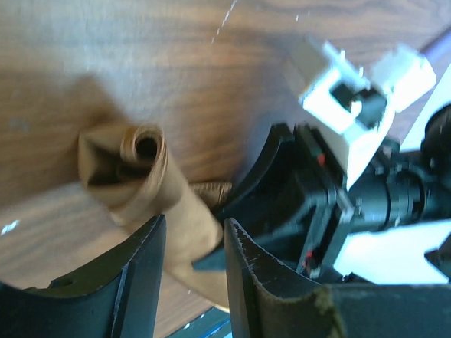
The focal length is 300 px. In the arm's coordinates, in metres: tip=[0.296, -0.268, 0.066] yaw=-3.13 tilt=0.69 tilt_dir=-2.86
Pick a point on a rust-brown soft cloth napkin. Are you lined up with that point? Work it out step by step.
Rust-brown soft cloth napkin: at (128, 170)
Where the gripper would land if lowered straight down: (172, 201)
Gap right in the picture ~ -0.015 m
Gap up in the picture ~ 0.018 m
Picture right, in the arm's axes = (cos(yaw), sin(yaw)) = (cos(-3.13), sin(-3.13)) = (-1.000, -0.012)
Picture up, in the arm's axes = (-sin(yaw), cos(yaw)) = (0.012, -1.000)
Move = gap right * picture right + gap up * picture up = -0.015 * (-1.000, -0.012) + 0.018 * (0.012, -1.000) = (0.015, -0.018) m
Target = tip + move = (0.296, -0.268) + (0.015, -0.018) = (0.311, -0.286) m
Distance to move = sqrt(0.015**2 + (-0.018)**2) = 0.023 m
Lined up (within 0.02 m)? 0.023 >= 0.02, so no
